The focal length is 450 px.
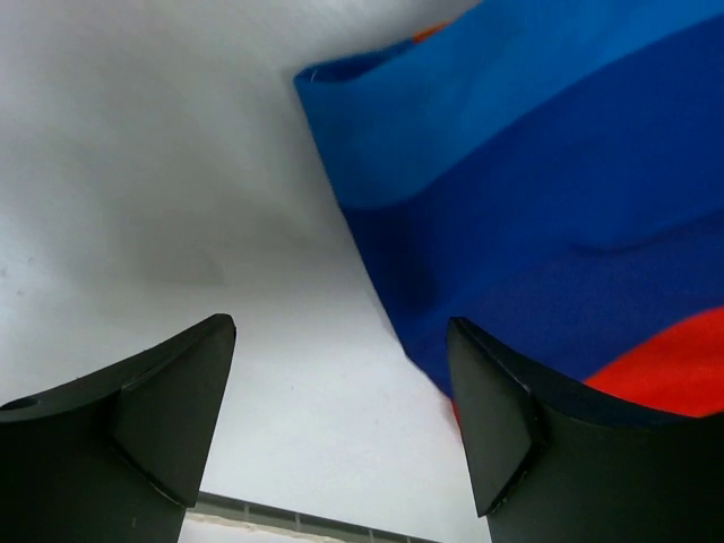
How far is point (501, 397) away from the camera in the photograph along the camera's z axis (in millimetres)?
93

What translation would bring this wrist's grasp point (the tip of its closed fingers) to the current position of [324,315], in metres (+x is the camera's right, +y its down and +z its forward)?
(-0.007, -0.001, 0.033)

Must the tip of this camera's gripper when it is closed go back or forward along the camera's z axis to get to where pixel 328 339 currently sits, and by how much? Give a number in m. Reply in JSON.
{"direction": "forward", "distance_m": 0.044}

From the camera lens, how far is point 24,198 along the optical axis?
0.431 ft

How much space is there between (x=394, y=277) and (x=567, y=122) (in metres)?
0.077

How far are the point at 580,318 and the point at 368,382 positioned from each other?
10.4 cm

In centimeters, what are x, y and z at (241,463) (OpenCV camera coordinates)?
(-6.8, 11.5, 27.0)

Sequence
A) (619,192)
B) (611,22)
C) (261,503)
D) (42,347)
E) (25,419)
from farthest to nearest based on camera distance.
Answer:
1. (261,503)
2. (42,347)
3. (619,192)
4. (611,22)
5. (25,419)

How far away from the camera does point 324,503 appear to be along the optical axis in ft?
1.095

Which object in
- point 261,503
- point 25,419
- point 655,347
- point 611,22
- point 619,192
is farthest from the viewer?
point 261,503

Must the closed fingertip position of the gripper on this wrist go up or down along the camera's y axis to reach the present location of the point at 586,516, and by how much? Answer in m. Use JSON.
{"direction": "down", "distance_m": 0.018}

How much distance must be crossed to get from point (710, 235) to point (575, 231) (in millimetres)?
57

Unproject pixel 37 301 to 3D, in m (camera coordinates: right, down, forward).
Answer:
(-0.116, 0.009, 0.161)

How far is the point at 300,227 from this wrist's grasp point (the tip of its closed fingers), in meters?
0.035

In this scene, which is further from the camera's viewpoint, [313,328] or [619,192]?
[313,328]

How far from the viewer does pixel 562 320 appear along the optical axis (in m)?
0.200

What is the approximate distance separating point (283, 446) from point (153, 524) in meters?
0.173

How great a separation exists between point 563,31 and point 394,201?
6.5cm

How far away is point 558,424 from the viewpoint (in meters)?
0.067

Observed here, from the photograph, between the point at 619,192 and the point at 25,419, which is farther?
the point at 619,192

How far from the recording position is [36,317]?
0.167 m

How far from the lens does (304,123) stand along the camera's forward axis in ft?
0.407

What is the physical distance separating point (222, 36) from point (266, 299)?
0.308 ft

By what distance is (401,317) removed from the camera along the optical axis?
18.6 cm

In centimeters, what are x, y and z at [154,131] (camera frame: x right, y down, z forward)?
(-5.5, -4.0, 12.1)

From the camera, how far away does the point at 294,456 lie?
0.271 metres

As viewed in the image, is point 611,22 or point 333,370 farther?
point 333,370
